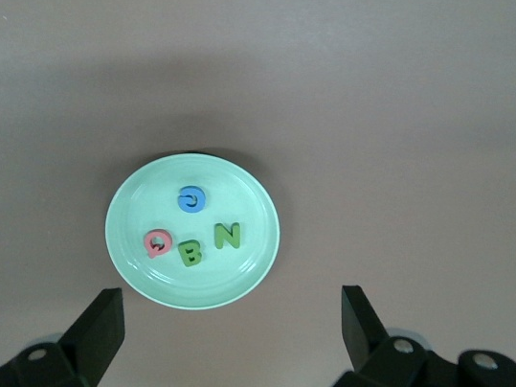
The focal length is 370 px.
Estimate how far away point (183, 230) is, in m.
0.45
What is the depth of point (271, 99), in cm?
40.9
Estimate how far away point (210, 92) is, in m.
0.40
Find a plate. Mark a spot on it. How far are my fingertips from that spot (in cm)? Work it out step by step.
Where the fingertips would meet: at (232, 293), depth ≈ 16.4 cm
Plate: at (193, 226), depth ≈ 44.5 cm
Ahead = object depth − fingertip depth = 44.5 − 16.4 = 28.1 cm
Right of the fingertips ≈ -6.5 cm
Down from the fingertips ≈ 2.2 cm
Total distance = √(ahead² + right² + down²) = √(28.1² + (-6.5)² + 2.2²) = 28.9 cm
